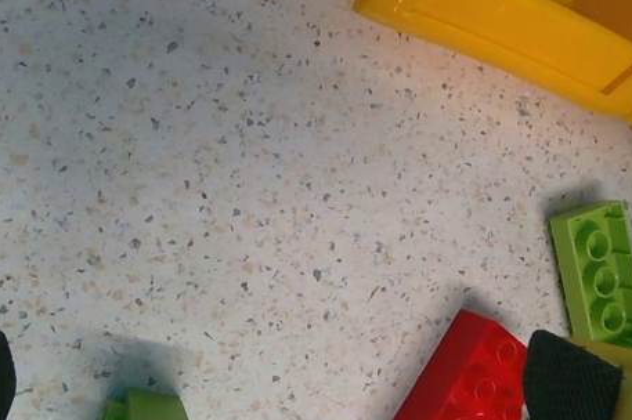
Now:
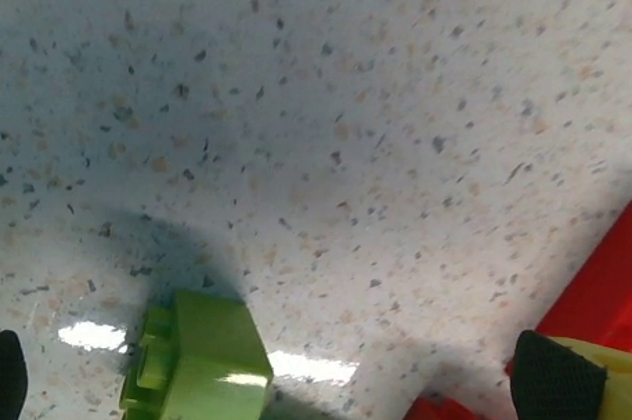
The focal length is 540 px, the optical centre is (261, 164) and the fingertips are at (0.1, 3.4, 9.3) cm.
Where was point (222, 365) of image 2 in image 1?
out of view
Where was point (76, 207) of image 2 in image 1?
[57, 328]
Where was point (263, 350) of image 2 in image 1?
out of view
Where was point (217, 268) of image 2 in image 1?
[159, 371]
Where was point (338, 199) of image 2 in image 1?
[246, 316]
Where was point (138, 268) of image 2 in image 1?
[100, 372]
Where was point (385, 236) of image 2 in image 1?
[281, 343]
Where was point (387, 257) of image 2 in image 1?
[284, 358]
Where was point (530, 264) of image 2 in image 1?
[390, 360]
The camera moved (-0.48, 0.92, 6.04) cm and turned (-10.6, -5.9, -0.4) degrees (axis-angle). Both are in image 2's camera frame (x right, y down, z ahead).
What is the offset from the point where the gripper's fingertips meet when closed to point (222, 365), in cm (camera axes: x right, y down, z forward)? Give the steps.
Same point in image 1: out of view, so can't triangulate
Estimated depth ≈ 10.4 cm
Right of the camera = (x − centre x) × depth / focal length = (222 − 261) × 10.4 / 540 = -0.8 cm
Down from the camera = (y − centre y) × depth / focal length = (365 − 164) × 10.4 / 540 = 3.9 cm
From the fingertips = (right, down, depth) − fingertips = (-0.8, 3.9, 10.4) − (0.1, 3.4, 9.3) = (-0.9, 0.5, 1.1) cm
Between the fingers? maybe
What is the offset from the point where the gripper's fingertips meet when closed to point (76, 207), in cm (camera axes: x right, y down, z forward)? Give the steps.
Same point in image 1: (57, 328)
Lens distortion: small
Without the rotation = (57, 328) rotated by (10.6, 5.9, 0.4) degrees = (124, 219)
Disparity in x = 124 − 76 = 48 px
Pixels from centre = 124 − 261 = -137 px
Depth = (focal length × move right − pixels from centre × move ahead) / disparity = (540 × (-0.48) − (-137) × 6.04) / 48 = (-259.2 − (-827.48)) / 48 = 568.28 / 48 = 11.8 cm
Right of the camera = (x − centre x) × depth / focal length = (76 − 261) × 11.8 / 540 = -4.0 cm
Down from the camera = (y − centre y) × depth / focal length = (207 − 164) × 11.8 / 540 = 0.9 cm
From the fingertips = (right, down, depth) − fingertips = (-4.0, 0.9, 11.8) − (0.1, 3.4, 9.3) = (-4.1, -2.5, 2.5) cm
Between the fingers? no
